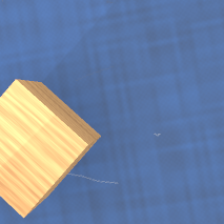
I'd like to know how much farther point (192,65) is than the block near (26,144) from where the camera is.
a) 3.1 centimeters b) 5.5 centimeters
a)
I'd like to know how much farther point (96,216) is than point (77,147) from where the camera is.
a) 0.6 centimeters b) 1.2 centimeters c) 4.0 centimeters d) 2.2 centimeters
c)
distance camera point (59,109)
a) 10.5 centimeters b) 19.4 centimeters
b)
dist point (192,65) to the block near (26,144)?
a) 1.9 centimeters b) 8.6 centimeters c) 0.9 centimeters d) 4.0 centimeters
b)
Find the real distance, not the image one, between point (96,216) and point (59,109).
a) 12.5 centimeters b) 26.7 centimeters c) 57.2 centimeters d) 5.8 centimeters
d)
